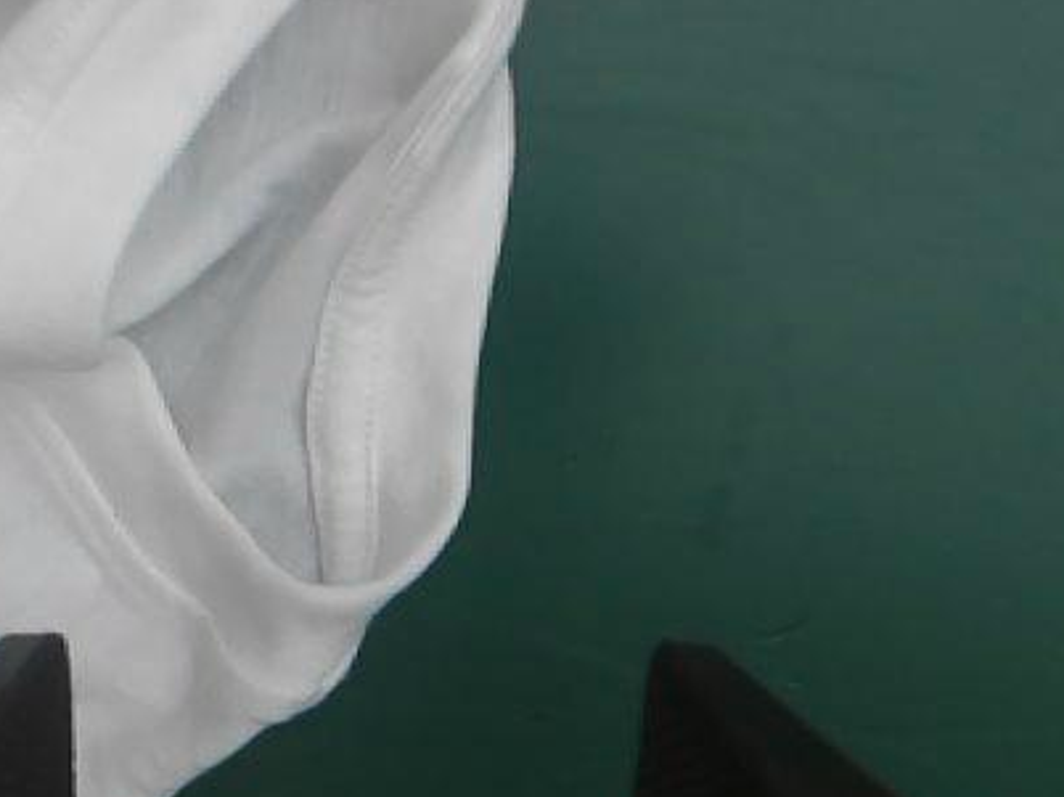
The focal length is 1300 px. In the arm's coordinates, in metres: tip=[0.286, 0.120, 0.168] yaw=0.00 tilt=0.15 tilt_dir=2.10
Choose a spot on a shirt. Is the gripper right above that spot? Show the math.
Shirt: pixel (289, 321)
Going straight down, the gripper lands at: (389, 473)
Offset right in the image ~ -0.016 m
Offset up in the image ~ 0.023 m
Image right, in the arm's axes = (cos(yaw), sin(yaw)) = (cos(0.00), sin(0.00)) = (1.000, 0.000)
Image up, in the arm's axes = (-sin(yaw), cos(yaw)) = (0.000, 1.000)
Move = offset right * image right + offset up * image up = -0.016 * (1.000, 0.000) + 0.023 * (0.000, 1.000) = (-0.016, 0.023) m
Goal = tip + move = (0.286, 0.120) + (-0.016, 0.023) = (0.270, 0.143) m
Length of the move = sqrt((-0.016)**2 + 0.023**2) = 0.028 m
Lined up (within 0.02 m)? 0.028 >= 0.02, so no
